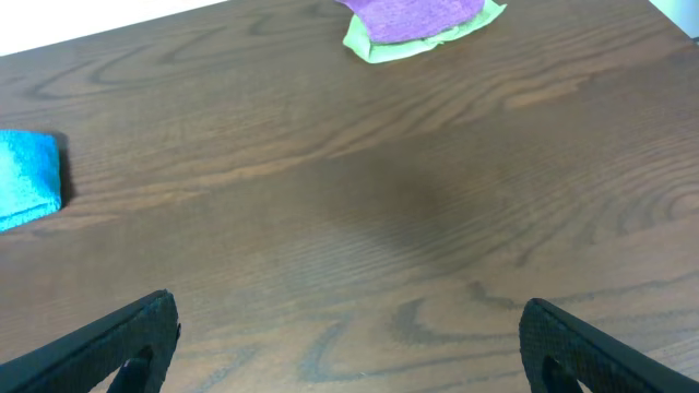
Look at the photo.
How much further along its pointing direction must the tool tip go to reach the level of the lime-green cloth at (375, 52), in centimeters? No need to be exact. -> 44 cm.
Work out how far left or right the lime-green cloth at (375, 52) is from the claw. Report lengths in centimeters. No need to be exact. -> 4 cm to the right or so.
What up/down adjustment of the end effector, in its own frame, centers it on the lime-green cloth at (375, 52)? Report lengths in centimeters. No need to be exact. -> Move the gripper 5 cm up.
